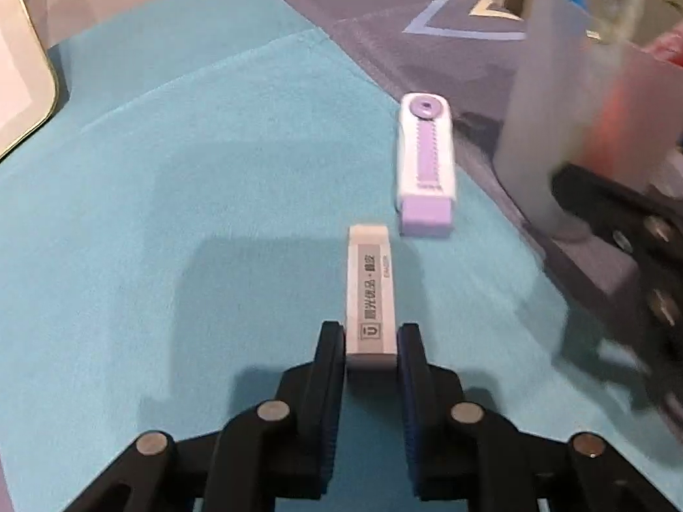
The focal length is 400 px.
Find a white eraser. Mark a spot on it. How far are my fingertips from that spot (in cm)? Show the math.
Where the fingertips would meet: at (374, 339), depth ≈ 13.1 cm
White eraser: at (370, 295), depth ≈ 13.0 cm
Ahead = object depth − fingertip depth = 13.0 − 13.1 = -0.1 cm
Right of the fingertips ≈ -0.1 cm
Down from the fingertips ≈ -1.5 cm
Straight-line distance = √(ahead² + right² + down²) = √((-0.1)² + (-0.1)² + (-1.5)²) = 1.5 cm
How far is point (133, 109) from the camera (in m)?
0.199
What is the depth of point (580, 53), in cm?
10.7
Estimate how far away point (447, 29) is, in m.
0.252
